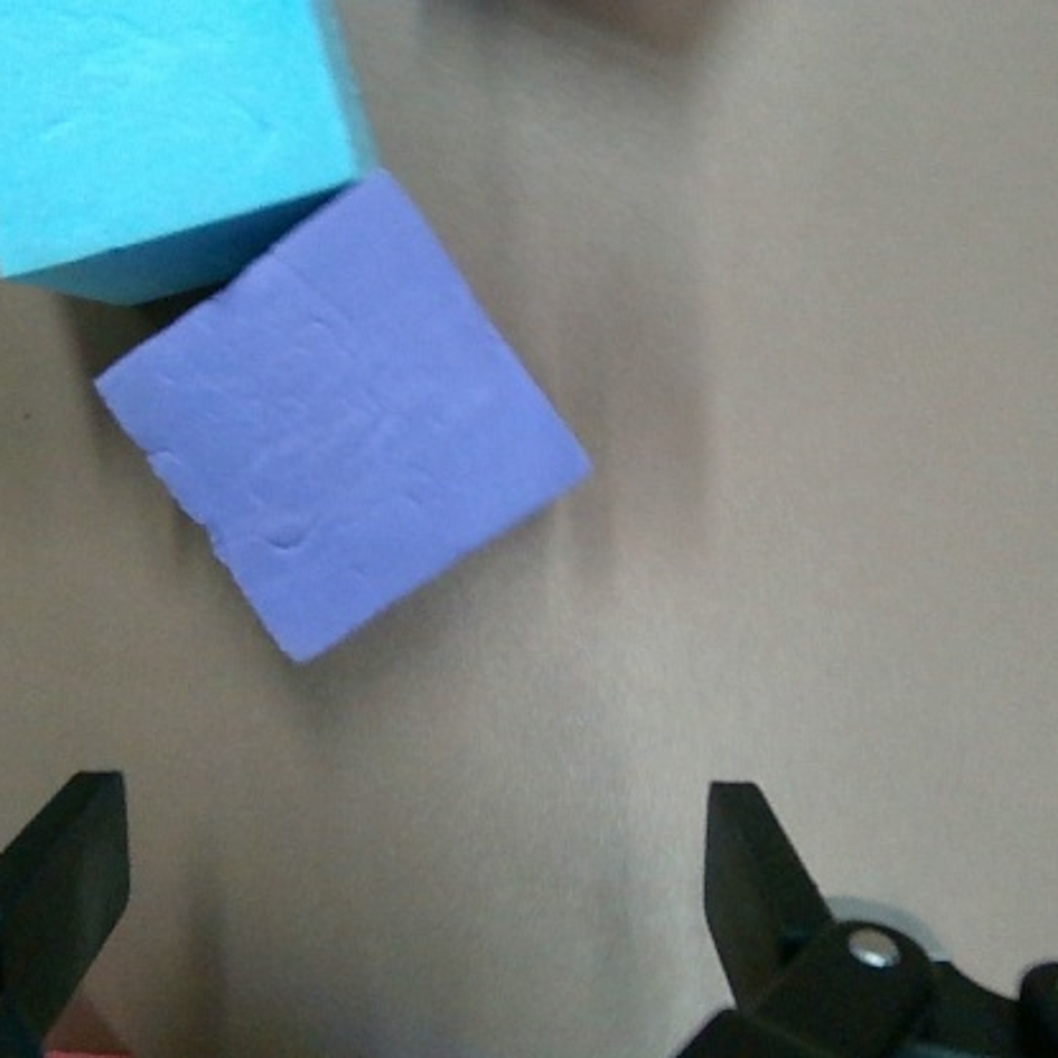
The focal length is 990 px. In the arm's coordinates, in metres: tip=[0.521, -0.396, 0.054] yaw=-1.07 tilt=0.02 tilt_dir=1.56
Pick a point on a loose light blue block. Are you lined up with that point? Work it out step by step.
Loose light blue block: at (130, 69)
Going straight down, the gripper lands at: (440, 711)
Gap right in the image: about -0.043 m
Gap up in the image: about 0.126 m
Image right, in the arm's axes = (cos(yaw), sin(yaw)) = (cos(-1.07), sin(-1.07)) = (0.480, -0.877)
Image up, in the arm's axes = (-sin(yaw), cos(yaw)) = (0.877, 0.480)
Move = gap right * image right + gap up * image up = -0.043 * (0.480, -0.877) + 0.126 * (0.877, 0.480) = (0.090, 0.098) m
Target = tip + move = (0.521, -0.396) + (0.090, 0.098) = (0.611, -0.298) m
Distance to move = sqrt(0.090^2 + 0.098^2) = 0.133 m
Lined up (within 0.02 m)? 0.133 >= 0.02, so no
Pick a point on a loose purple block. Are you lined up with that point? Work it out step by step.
Loose purple block: at (342, 418)
Going straight down, the gripper lands at: (440, 711)
Gap right in the image: about -0.011 m
Gap up in the image: about 0.070 m
Image right, in the arm's axes = (cos(yaw), sin(yaw)) = (cos(-1.07), sin(-1.07)) = (0.480, -0.877)
Image up, in the arm's axes = (-sin(yaw), cos(yaw)) = (0.877, 0.480)
Move = gap right * image right + gap up * image up = -0.011 * (0.480, -0.877) + 0.070 * (0.877, 0.480) = (0.056, 0.043) m
Target = tip + move = (0.521, -0.396) + (0.056, 0.043) = (0.577, -0.353) m
Distance to move = sqrt(0.056^2 + 0.043^2) = 0.071 m
Lined up (within 0.02 m)? 0.071 >= 0.02, so no
